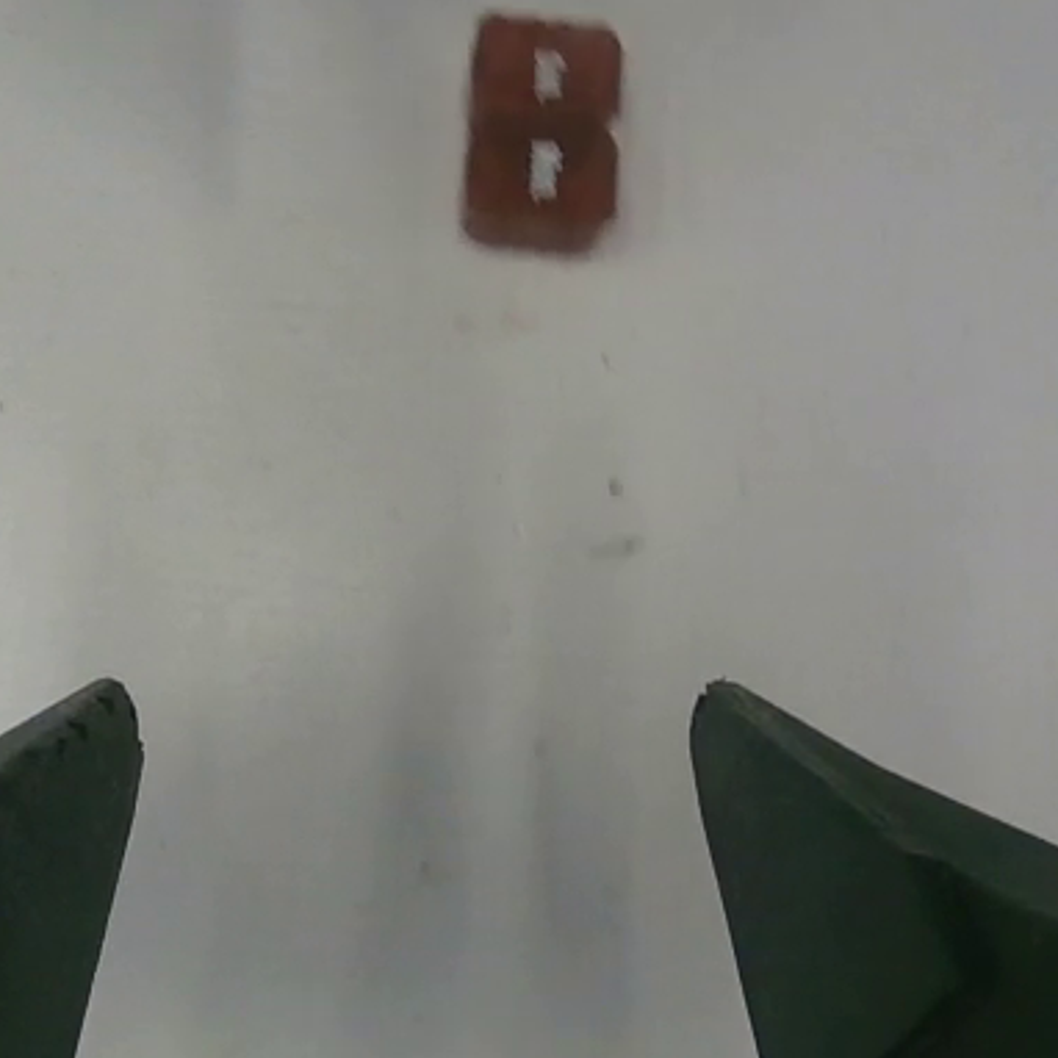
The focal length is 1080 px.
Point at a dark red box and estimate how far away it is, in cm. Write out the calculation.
Pixel: (538, 67)
Endpoints: (472, 67), (622, 70)
Apparent size = sqrt((622 - 472)**2 + (70 - 67)**2) = 150 px
Physical size ~ 3.9 cm
Distance from the camera = focal length * physical size / apparent size = 1080 * 3.9 / 150 = 28.1 cm
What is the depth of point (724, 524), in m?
0.294
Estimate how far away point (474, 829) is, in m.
0.278
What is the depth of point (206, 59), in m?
0.292
